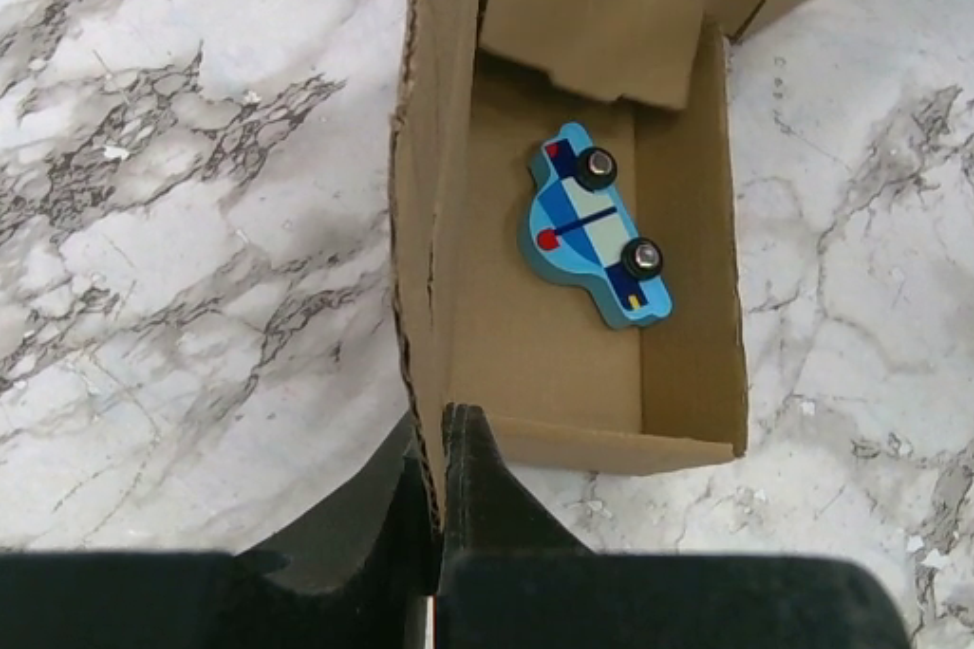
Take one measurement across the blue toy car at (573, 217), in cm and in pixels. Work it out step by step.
Physical size ≈ 7.3 cm
Edge pixels: (539, 150), (628, 324)
Apparent size = √((628 - 539)² + (324 - 150)²) = 195 px
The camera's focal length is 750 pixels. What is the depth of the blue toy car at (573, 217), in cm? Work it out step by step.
Distance = focal length × physical size / apparent size = 750 × 7.3 / 195 = 28.1 cm
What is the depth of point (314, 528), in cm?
8.5
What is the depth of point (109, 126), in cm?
27.9
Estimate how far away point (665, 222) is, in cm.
28.9
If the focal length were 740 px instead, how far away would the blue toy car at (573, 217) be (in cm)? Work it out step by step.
Distance = focal length × physical size / apparent size = 740 × 7.3 / 195 = 27.7 cm
